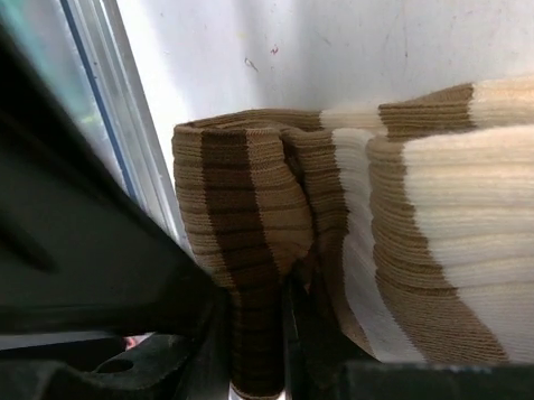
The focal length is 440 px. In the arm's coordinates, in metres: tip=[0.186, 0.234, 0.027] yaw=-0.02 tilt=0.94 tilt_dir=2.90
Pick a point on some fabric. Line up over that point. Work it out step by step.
Fabric: pixel (458, 211)
Where the gripper would land: (306, 257)
Error right in the image ≈ 0.057 m
Error up in the image ≈ 0.062 m
Image right, in the arm's axes = (cos(yaw), sin(yaw)) = (cos(-0.02), sin(-0.02)) = (1.000, -0.020)
Image up, in the arm's axes = (-sin(yaw), cos(yaw)) = (0.020, 1.000)
Move = error right · image right + error up · image up = 0.057 · (1.000, -0.020) + 0.062 · (0.020, 1.000) = (0.058, 0.061) m
New position = tip + move = (0.186, 0.234) + (0.058, 0.061) = (0.244, 0.295) m
Distance to move = √(0.058² + 0.061²) = 0.084 m
Lined up before moving (within 0.02 m)? 0.084 ≥ 0.02, so no
